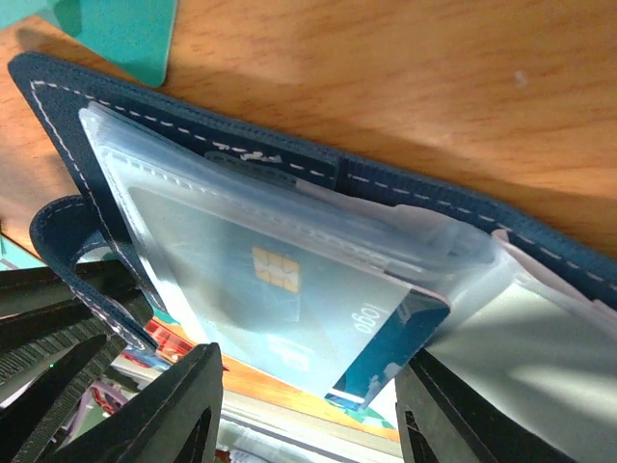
| the spot at pixel (574, 111) depth value | 3.9 centimetres. |
| range the spot at pixel (474, 404) to the spot at pixel (549, 199) | 3.6 centimetres. |
| nearest pick (the spot at pixel (335, 320), the spot at pixel (52, 407)) | The spot at pixel (335, 320). |
| the spot at pixel (52, 407) ↔ the spot at pixel (40, 235) distance | 5.8 centimetres. |
| the spot at pixel (437, 427) observed depth | 7.1 centimetres. |
| straight-line distance the spot at pixel (437, 427) to the spot at pixel (335, 320) | 2.8 centimetres. |
| distance from camera to the spot at pixel (40, 235) | 8.8 centimetres. |
| lens-to-spot at pixel (549, 199) distance | 4.9 centimetres. |
